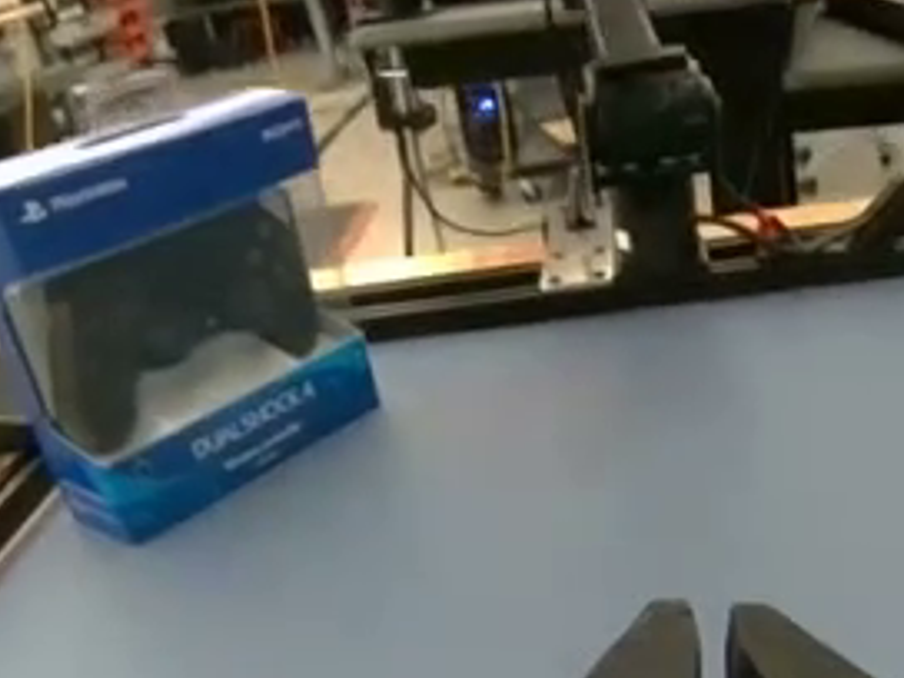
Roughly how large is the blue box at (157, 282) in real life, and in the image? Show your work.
Real size: about 20.3 cm
Endpoints: (114, 131), (218, 496)
Apparent size = sqrt((218 - 114)^2 + (496 - 131)^2) = 380 px
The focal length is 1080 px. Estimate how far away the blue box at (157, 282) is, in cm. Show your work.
Depth = focal length * real size / apparent size = 1080 * 20.3 / 380 = 57.7 cm
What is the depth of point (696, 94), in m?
0.651
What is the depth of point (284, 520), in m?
0.597
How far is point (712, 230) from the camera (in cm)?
79.6
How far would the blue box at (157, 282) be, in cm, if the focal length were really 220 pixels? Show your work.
Depth = focal length * real size / apparent size = 220 * 20.3 / 380 = 11.8 cm
